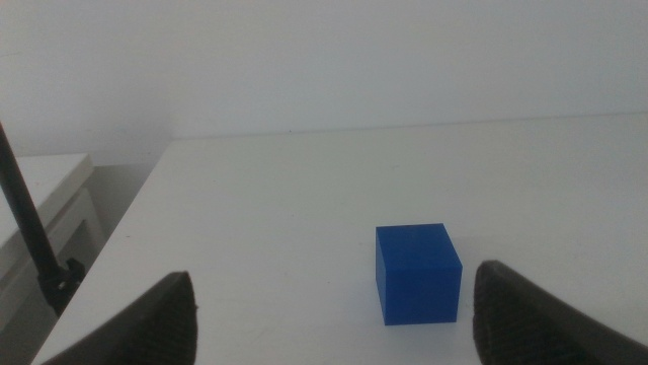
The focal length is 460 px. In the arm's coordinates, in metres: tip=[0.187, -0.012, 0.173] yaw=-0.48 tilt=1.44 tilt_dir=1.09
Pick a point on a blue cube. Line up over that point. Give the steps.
Blue cube: at (417, 274)
Where the gripper would land: below the picture
Gap right in the picture ≈ 0.053 m
Gap up in the picture ≈ 0.140 m
Picture right, in the arm's axes = (cos(yaw), sin(yaw)) = (cos(-0.48), sin(-0.48)) = (0.887, -0.462)
Picture up, in the arm's axes = (-sin(yaw), cos(yaw)) = (0.462, 0.887)
Move = gap right * picture right + gap up * picture up = 0.053 * (0.887, -0.462) + 0.140 * (0.462, 0.887) = (0.112, 0.100) m
Target = tip + move = (0.187, -0.012) + (0.112, 0.100) = (0.299, 0.088) m
Length of the move = sqrt(0.112^2 + 0.100^2) = 0.150 m
Lined up before the move (within 0.02 m)? 0.150 >= 0.02, so no
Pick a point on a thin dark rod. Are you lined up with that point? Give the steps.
Thin dark rod: at (24, 219)
Where the gripper would land: below the picture
Gap right in the picture ≈ -0.267 m
Gap up in the picture ≈ 0.248 m
Picture right, in the arm's axes = (cos(yaw), sin(yaw)) = (cos(-0.48), sin(-0.48)) = (0.887, -0.462)
Picture up, in the arm's axes = (-sin(yaw), cos(yaw)) = (0.462, 0.887)
Move = gap right * picture right + gap up * picture up = -0.267 * (0.887, -0.462) + 0.248 * (0.462, 0.887) = (-0.122, 0.343) m
Target = tip + move = (0.187, -0.012) + (-0.122, 0.343) = (0.065, 0.331) m
Length of the move = sqrt((-0.122)^2 + 0.343^2) = 0.364 m
Lined up (within 0.02 m)? 0.364 >= 0.02, so no
